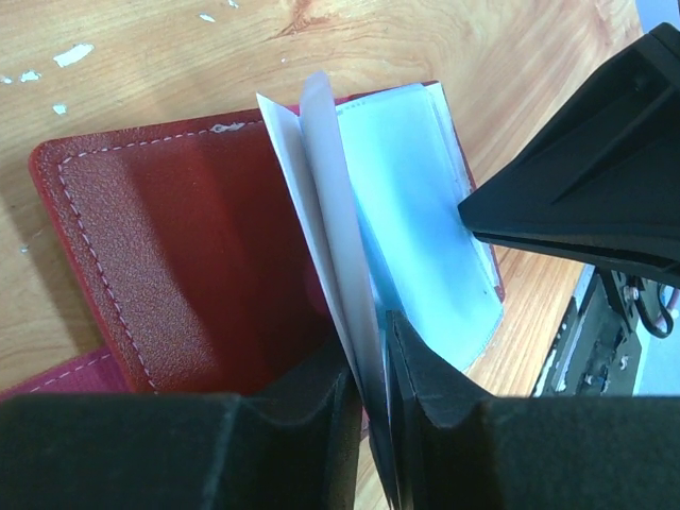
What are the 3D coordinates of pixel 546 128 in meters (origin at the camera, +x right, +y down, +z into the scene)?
(0.071, -0.044, 0.153)

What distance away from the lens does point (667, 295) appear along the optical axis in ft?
1.39

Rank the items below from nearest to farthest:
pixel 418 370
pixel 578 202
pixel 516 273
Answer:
pixel 418 370 → pixel 578 202 → pixel 516 273

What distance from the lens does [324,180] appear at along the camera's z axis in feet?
0.36

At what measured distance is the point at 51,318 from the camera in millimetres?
97

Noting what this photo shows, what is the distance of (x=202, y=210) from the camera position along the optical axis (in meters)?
0.12

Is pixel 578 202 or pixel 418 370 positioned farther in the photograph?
pixel 578 202

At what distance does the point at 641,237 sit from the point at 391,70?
0.11 m

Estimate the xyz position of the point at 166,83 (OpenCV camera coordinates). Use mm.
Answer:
(-43, -43, 119)

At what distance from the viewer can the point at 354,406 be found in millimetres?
110

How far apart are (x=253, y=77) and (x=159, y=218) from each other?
0.05 meters

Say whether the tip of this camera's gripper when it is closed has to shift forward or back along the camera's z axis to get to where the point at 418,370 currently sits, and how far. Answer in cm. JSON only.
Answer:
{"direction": "back", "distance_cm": 5.6}

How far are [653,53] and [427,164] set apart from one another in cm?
7.4

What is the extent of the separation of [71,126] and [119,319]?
0.141 ft

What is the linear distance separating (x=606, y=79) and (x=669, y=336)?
404 mm

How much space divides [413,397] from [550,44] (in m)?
0.31

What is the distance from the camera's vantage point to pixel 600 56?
0.37m

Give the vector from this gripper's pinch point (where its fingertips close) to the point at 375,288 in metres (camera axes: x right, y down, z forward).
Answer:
(0.000, -0.010, -0.012)

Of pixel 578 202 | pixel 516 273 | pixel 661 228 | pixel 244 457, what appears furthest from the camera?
pixel 516 273

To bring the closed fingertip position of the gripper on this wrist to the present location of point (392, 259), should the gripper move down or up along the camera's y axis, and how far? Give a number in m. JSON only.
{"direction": "up", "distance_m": 0.019}

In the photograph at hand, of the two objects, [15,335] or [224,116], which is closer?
[15,335]

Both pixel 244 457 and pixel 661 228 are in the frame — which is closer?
pixel 244 457

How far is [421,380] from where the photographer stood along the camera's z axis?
0.285ft

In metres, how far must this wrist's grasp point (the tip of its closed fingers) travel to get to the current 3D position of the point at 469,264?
0.05

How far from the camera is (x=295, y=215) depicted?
0.14 meters

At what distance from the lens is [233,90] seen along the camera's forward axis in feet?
0.43

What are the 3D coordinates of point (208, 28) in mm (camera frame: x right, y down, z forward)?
(-36, -62, 128)
